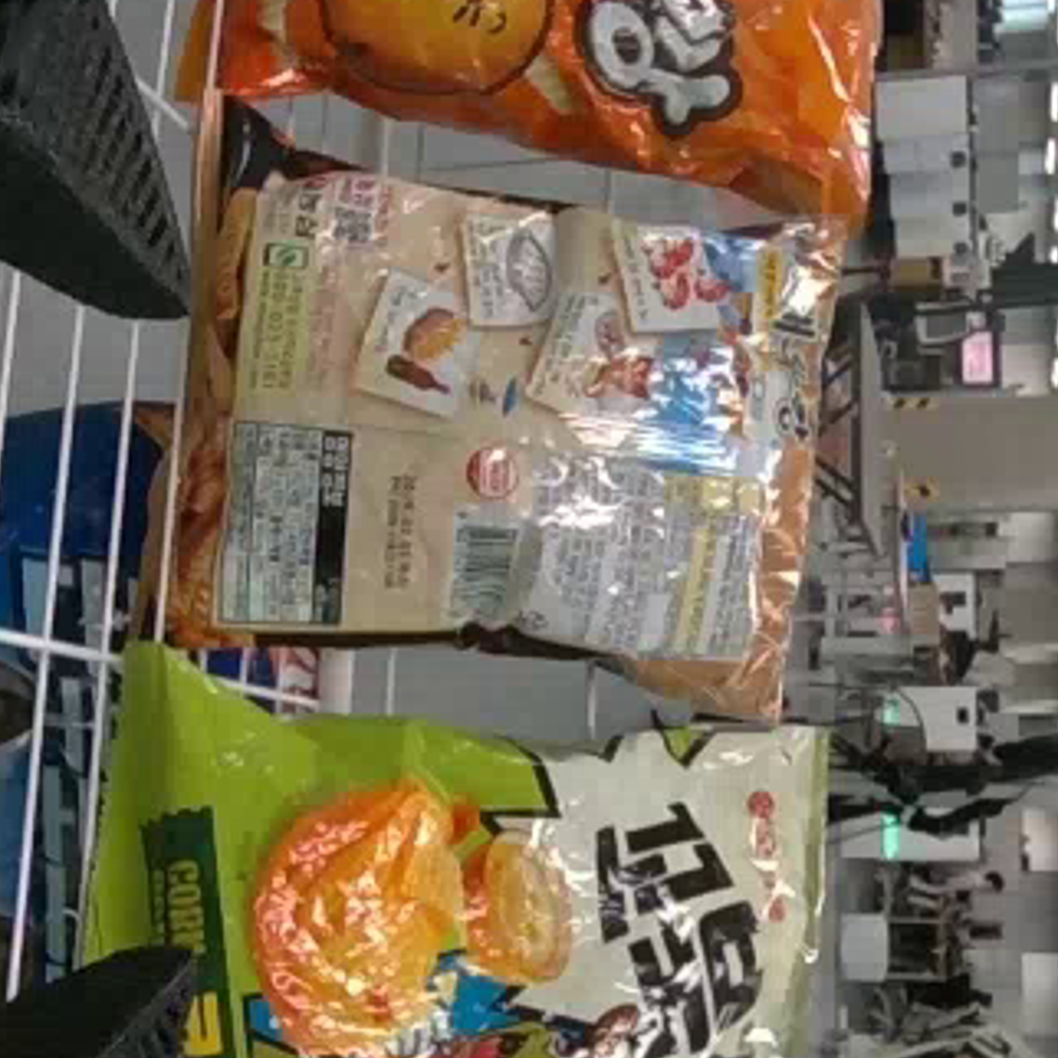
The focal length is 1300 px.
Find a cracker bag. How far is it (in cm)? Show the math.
Position in the image: (504, 970)
Edges: (88, 951), (801, 1025)
Size in the image = √((801 - 88)² + (1025 - 951)²) = 717 px
Physical size ≈ 22.1 cm
Depth = focal length · physical size / size in the image = 1300 · 22.1 / 717 = 40.1 cm
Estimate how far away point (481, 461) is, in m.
0.382
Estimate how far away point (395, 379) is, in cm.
37.6
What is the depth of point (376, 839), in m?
0.359
